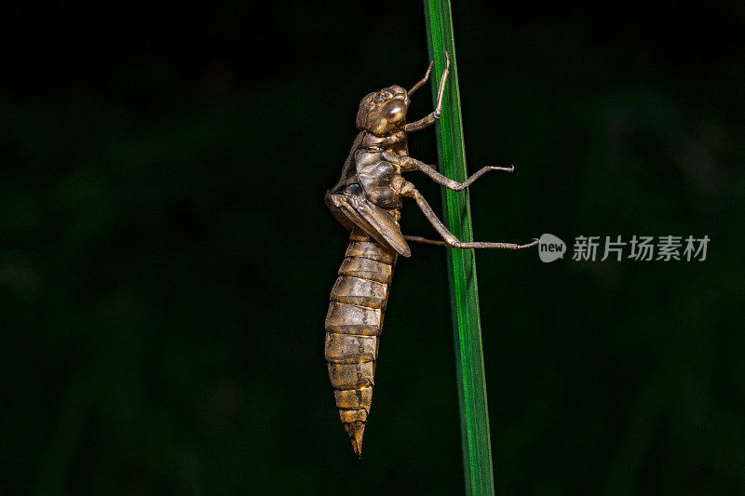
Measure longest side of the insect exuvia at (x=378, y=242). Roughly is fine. about 5 cm
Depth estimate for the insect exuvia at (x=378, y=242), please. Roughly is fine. about 12 cm
